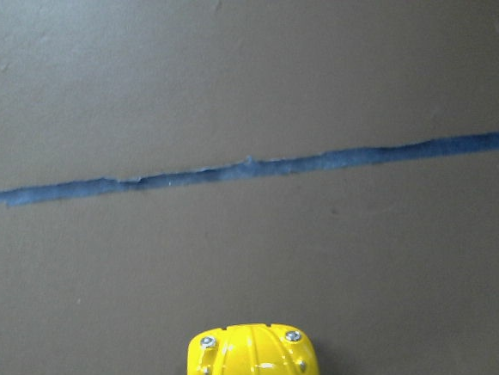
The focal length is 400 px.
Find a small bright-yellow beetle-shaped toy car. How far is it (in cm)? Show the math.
Position in the image: (246, 367)
Edges: (187, 368), (318, 368)
Span in pixels = 318 − 187 = 131 px
True span ≈ 4.5 cm
Depth = focal length × true span ÷ span in pixels = 400 × 4.5 ÷ 131 = 13.7 cm
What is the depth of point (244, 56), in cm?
22.1
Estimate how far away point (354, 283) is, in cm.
17.7
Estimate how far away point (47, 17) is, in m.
0.237
